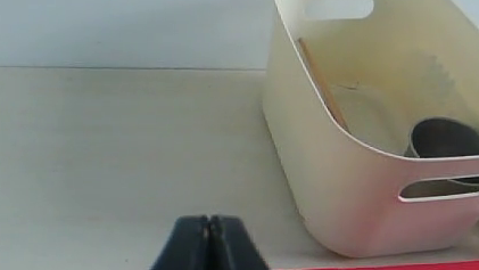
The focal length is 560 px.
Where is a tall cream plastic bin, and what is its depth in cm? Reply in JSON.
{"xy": [411, 62], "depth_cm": 60.4}
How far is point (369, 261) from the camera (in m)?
0.49
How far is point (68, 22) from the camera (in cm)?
60.8
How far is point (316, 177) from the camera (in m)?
0.46
